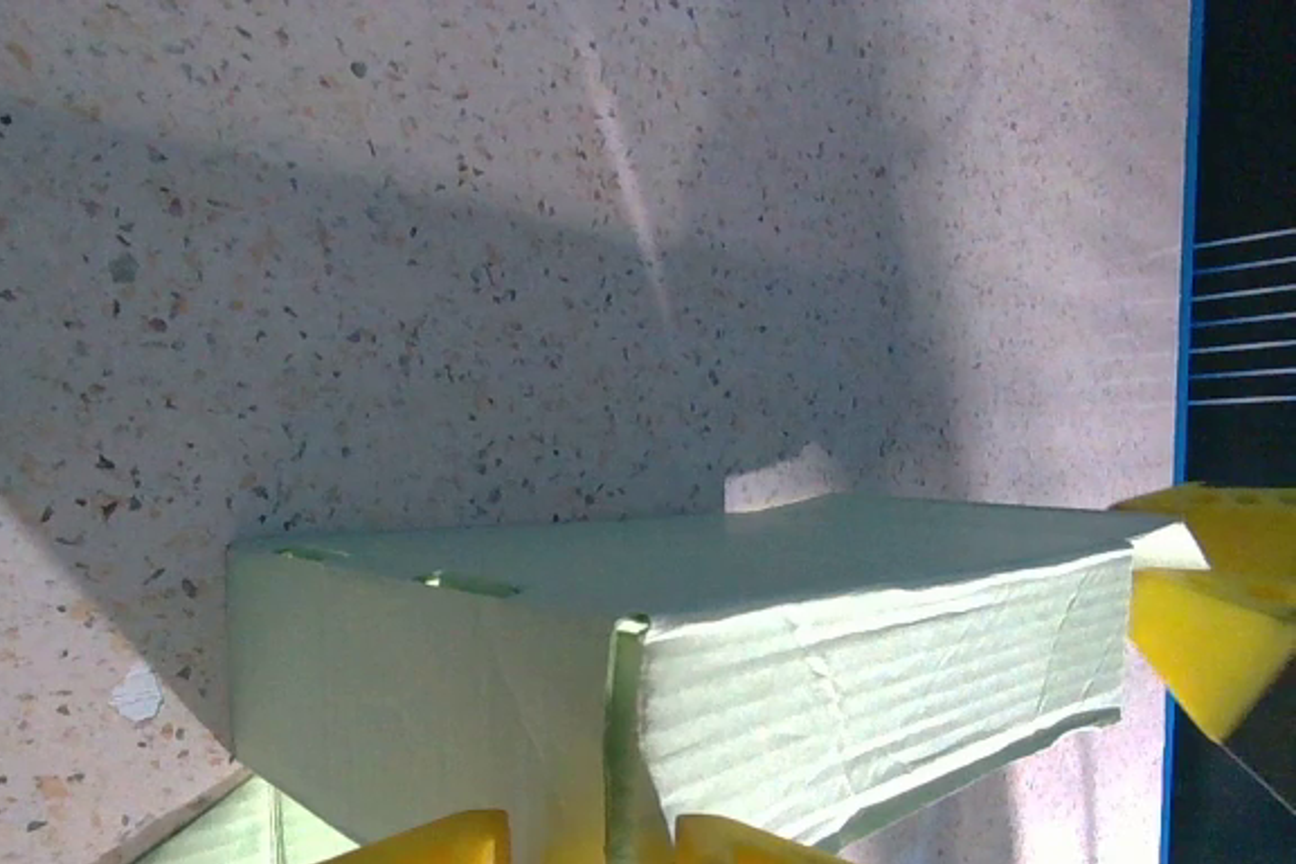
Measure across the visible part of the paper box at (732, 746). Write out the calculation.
Physical span ≈ 15.5 cm
Edge pixels: (270, 782), (1107, 718)
Apparent span = √((1107 - 270)² + (782 - 718)²) = 839 px
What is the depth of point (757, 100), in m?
0.255
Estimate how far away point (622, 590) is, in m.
0.108
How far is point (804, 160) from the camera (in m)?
0.273
